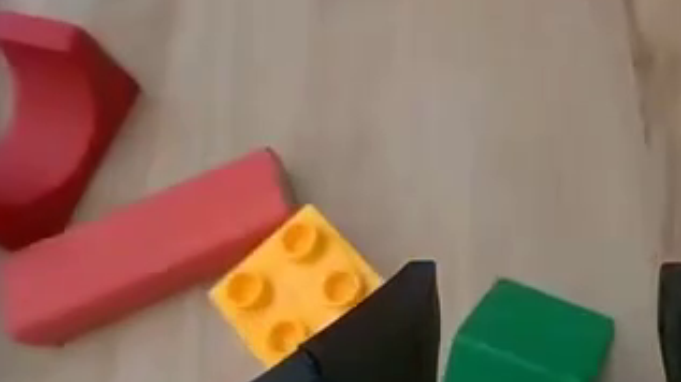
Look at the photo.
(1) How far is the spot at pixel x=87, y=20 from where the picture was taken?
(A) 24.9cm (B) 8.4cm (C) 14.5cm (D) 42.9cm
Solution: A
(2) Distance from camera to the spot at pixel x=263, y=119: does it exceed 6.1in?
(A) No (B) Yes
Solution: B
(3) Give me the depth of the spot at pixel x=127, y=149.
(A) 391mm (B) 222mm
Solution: B
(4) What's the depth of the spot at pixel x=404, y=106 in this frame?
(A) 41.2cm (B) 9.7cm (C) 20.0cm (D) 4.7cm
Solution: C
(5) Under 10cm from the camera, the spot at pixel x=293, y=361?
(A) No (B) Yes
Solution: B
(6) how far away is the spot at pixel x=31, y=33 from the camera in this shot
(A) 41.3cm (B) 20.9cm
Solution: B
